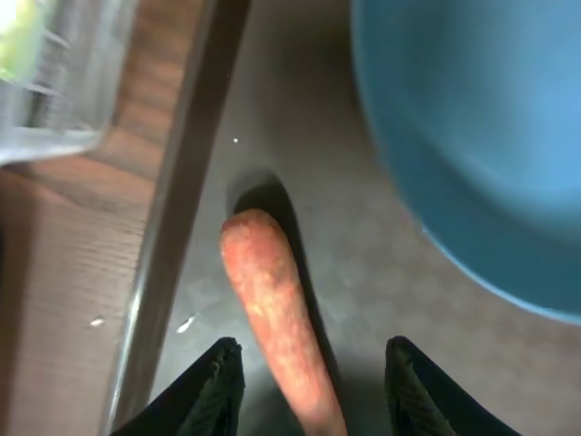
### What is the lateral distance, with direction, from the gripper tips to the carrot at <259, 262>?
0.7 in left.

